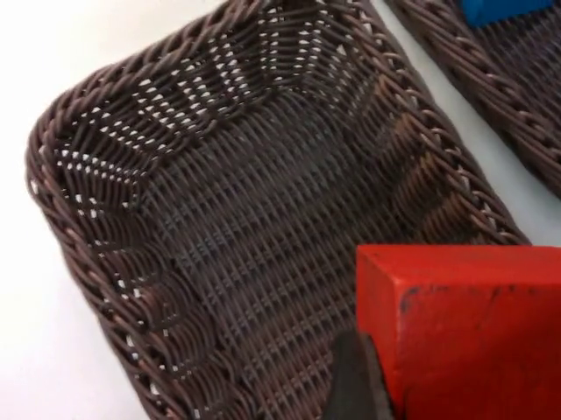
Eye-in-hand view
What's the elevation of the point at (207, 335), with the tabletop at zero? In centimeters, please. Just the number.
1.6
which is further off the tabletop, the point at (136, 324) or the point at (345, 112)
point at (136, 324)
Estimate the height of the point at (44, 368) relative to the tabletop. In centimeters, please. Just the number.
0.0
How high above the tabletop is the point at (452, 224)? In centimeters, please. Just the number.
4.2
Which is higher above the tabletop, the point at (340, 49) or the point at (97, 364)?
point at (340, 49)
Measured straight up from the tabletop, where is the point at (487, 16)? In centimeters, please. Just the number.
2.5
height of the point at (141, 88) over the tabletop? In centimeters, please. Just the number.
5.5
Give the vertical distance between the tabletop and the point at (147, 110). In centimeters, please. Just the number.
4.0
